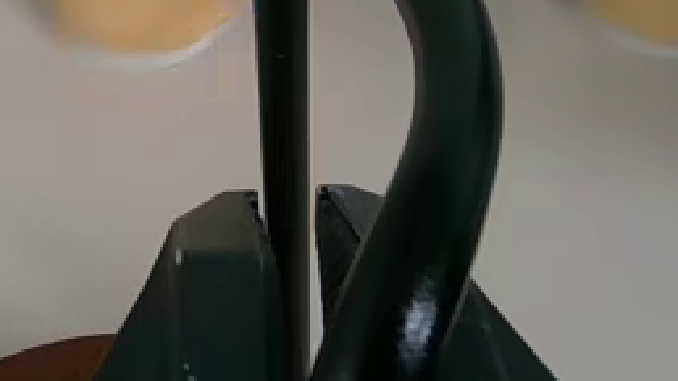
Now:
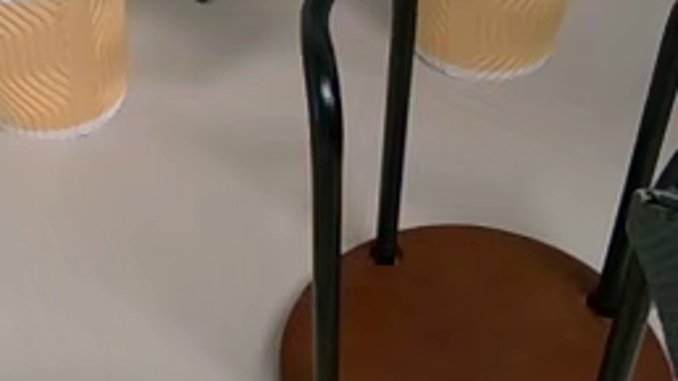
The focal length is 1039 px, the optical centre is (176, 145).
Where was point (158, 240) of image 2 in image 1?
hidden
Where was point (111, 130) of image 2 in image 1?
[205, 62]
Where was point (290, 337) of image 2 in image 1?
hidden
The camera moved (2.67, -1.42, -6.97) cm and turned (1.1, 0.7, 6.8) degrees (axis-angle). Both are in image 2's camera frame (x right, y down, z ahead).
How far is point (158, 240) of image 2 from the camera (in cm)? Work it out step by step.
Same point in image 1: hidden, so can't triangulate
Depth by eye ~ 34.7 cm
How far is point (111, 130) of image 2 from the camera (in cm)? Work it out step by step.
Same point in image 1: (205, 62)
Lens distortion: small
Without the rotation = (205, 62) rotated by (-1.1, -0.7, -6.8) degrees = (183, 80)
Disparity in x = 183 - 111 = 72 px
Pixels from centre = 183 - 176 = 7 px
Depth = (focal length * move right - pixels from centre * move ahead) / disparity = (1039 * 2.67 - 7 * (-6.97)) / 72 = (2774.13 - (-48.79)) / 72 = 2822.92 / 72 = 39.2 cm
